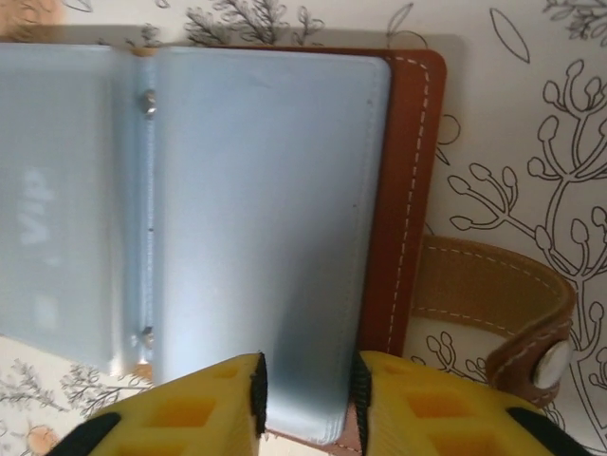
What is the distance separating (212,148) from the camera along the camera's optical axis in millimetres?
95

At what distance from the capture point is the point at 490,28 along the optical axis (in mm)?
80

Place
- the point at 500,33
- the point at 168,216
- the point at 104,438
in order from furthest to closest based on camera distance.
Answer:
1. the point at 168,216
2. the point at 500,33
3. the point at 104,438

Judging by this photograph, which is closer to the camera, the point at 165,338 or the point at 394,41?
the point at 394,41

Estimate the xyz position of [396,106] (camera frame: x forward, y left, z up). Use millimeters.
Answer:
(83, -20, 27)

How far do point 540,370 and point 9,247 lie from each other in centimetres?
15.9

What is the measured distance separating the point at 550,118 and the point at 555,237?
0.026m

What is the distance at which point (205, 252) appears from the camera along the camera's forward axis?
101mm

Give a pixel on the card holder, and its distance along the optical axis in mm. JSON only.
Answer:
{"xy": [413, 171], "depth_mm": 85}

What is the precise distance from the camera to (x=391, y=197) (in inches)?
3.41

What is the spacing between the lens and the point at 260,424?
8.4 centimetres

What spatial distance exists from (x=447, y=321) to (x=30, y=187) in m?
0.128

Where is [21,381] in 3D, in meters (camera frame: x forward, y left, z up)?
(0.149, 0.116, -0.063)

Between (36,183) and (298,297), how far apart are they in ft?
0.291

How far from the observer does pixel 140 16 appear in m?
0.105

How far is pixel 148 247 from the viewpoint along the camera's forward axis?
0.107 m

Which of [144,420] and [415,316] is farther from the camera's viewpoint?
[415,316]

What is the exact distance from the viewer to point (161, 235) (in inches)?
4.10
